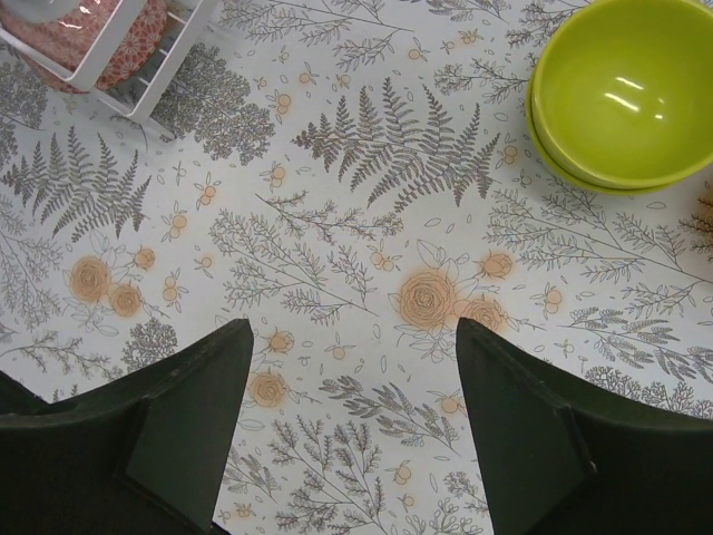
Input: Does the spot at pixel (640, 319) lie farther from the camera than the spot at pixel (334, 94)? True or false?
Output: false
Input: the camera and the spot at pixel (494, 460) more than 2 in apart? True or false?
Output: true
Input: Please determine whether the spot at pixel (580, 517) is closer to the camera than the spot at pixel (433, 132). True or false?
Output: true
Input: Quick sanity check: the spot at pixel (603, 58) more than 20 in out from the camera? True or false?
Output: false
Input: So how far away from us is the spot at pixel (634, 192) in this picture? No need to be exact. Reply in plain English.
Output: The range from the camera to the spot at pixel (634, 192) is 10 in.
